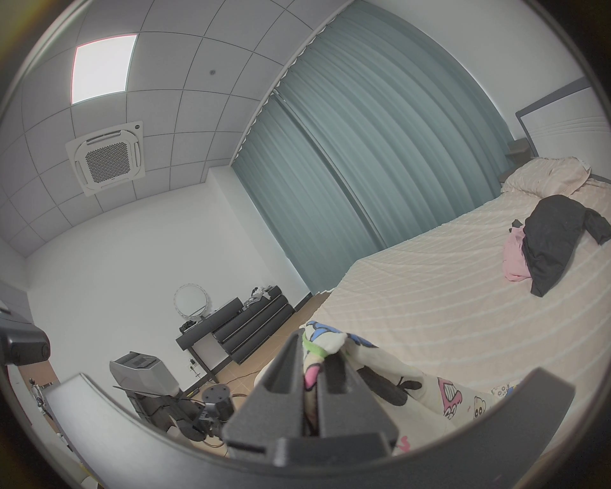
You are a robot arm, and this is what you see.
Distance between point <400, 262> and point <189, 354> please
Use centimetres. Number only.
271
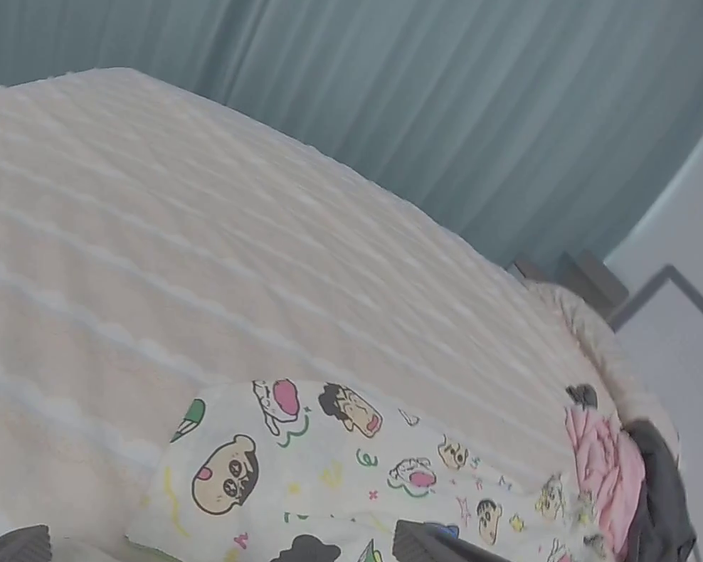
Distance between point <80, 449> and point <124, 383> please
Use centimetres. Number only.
6
